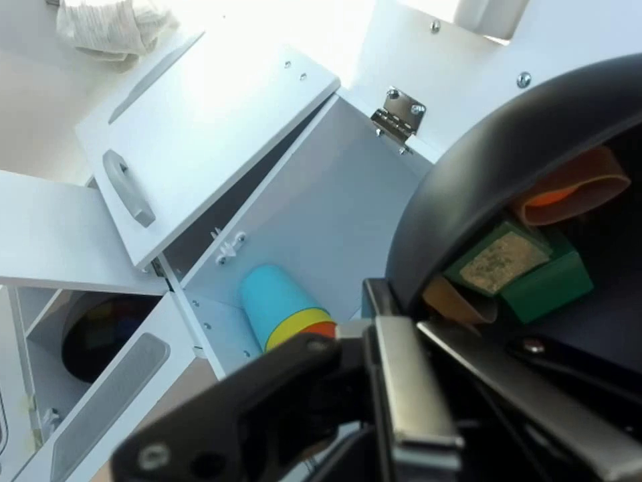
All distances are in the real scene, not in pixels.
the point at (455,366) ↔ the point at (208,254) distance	15 inches.
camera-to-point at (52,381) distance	24 inches.
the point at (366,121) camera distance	19 inches.
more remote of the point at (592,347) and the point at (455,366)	The point at (592,347).
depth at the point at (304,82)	18 inches.
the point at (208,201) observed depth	17 inches.
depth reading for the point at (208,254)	19 inches.
